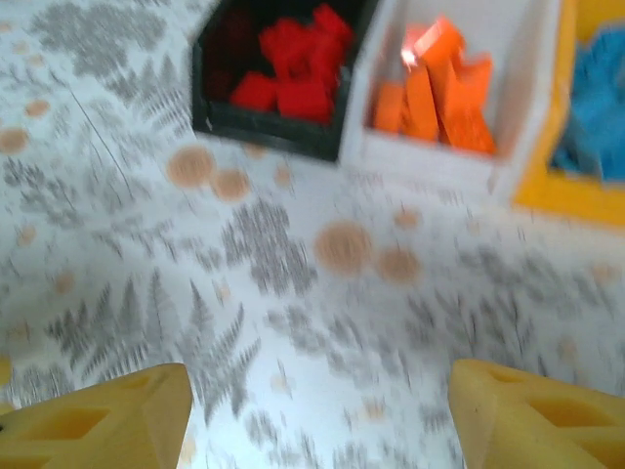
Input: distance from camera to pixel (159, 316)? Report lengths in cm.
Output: roughly 27.2 cm
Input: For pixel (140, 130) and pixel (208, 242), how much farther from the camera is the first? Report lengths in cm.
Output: roughly 4.8 cm
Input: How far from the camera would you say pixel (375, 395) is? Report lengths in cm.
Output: roughly 24.2 cm
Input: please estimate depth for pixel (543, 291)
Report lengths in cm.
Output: roughly 26.1 cm
